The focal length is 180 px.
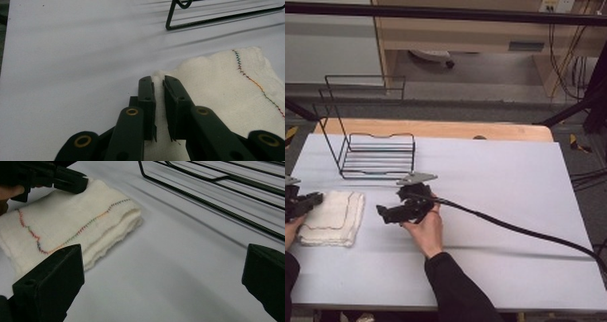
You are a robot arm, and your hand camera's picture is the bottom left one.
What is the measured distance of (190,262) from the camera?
0.163 m

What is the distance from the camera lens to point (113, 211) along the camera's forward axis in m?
0.206

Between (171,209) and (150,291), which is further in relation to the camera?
(171,209)

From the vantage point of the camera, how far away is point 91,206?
0.217m

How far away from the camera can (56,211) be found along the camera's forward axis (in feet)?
0.740

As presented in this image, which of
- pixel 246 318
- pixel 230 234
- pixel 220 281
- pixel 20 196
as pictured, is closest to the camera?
pixel 246 318

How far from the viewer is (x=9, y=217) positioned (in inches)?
9.03

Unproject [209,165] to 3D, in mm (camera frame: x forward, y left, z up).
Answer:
(245, -92, 106)

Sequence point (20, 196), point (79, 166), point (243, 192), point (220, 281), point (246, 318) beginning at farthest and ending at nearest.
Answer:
point (79, 166)
point (20, 196)
point (243, 192)
point (220, 281)
point (246, 318)

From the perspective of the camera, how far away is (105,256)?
0.188 m

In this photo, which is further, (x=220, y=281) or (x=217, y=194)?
(x=217, y=194)

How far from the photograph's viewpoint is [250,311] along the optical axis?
129 mm

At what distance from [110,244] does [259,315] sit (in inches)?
5.69

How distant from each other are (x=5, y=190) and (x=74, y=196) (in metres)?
0.073

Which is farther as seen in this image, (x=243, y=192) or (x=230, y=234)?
(x=243, y=192)

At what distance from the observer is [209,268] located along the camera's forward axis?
0.511ft

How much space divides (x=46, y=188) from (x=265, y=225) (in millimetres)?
317

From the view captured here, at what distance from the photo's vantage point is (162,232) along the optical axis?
0.191m

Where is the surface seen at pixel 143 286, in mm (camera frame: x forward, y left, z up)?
(159, -1, -40)

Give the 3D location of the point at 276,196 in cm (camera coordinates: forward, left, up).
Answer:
(18.6, -14.2, 4.7)

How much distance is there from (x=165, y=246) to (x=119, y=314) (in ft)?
0.248

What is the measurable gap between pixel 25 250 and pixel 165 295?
15.7 cm

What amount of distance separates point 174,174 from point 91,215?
12.8cm
